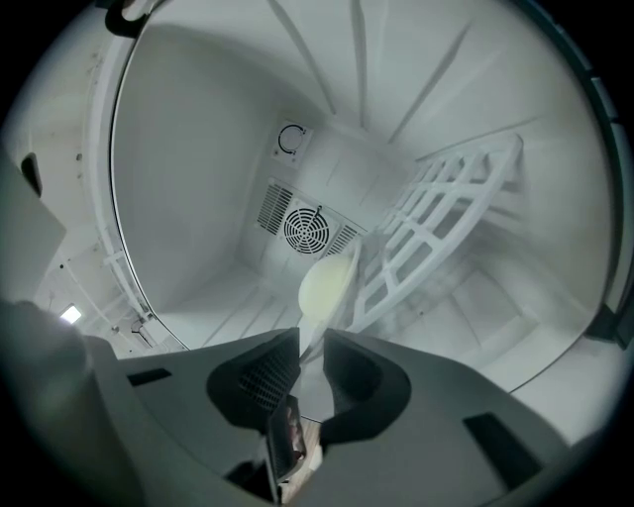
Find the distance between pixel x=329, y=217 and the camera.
0.232 m
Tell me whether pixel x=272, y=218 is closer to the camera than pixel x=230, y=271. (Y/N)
Y
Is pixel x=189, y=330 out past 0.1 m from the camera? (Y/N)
Y
